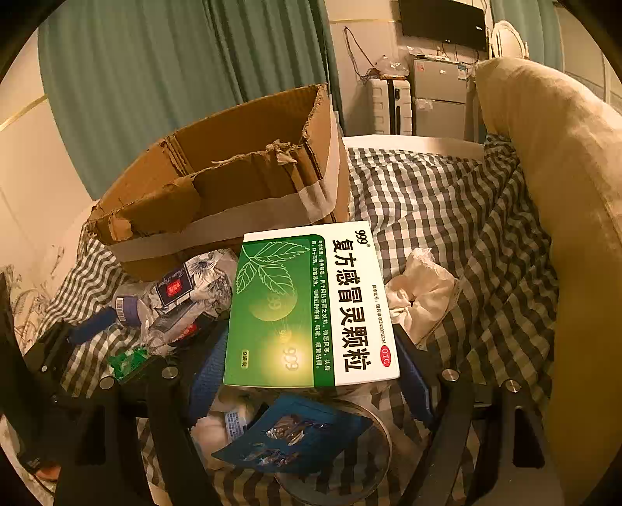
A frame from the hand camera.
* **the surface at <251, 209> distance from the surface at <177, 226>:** 6.6 cm
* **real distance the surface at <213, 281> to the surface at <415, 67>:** 170.4 cm
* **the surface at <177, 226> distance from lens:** 17.0 cm
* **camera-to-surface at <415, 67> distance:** 104.8 cm
